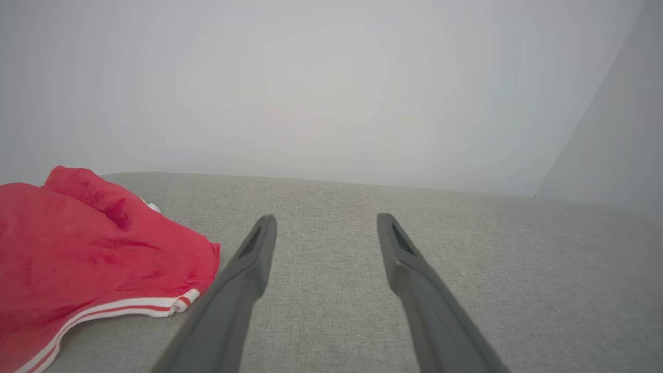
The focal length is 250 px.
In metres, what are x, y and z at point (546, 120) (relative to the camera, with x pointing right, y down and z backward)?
(0.507, -0.140, -0.582)

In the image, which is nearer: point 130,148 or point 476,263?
point 476,263

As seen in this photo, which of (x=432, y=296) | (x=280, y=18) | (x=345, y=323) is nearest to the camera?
(x=432, y=296)

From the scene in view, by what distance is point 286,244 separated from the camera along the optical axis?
280 mm

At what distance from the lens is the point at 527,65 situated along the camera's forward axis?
0.513m

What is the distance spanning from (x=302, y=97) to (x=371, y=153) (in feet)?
0.632

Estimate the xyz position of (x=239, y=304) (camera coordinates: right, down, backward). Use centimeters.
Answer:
(-2.5, 3.3, -6.8)

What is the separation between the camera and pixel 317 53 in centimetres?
45.6

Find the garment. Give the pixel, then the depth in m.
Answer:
(87, 259), 0.202 m

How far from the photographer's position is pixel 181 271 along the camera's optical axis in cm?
21.2

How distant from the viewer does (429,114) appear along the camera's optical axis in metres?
0.543

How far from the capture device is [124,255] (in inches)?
8.21

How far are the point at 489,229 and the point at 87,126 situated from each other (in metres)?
0.695

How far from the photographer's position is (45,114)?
433mm

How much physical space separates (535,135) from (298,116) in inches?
22.19

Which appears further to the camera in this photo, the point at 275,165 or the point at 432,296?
the point at 275,165

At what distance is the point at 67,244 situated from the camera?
20.7 cm

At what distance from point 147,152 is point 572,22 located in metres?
0.884
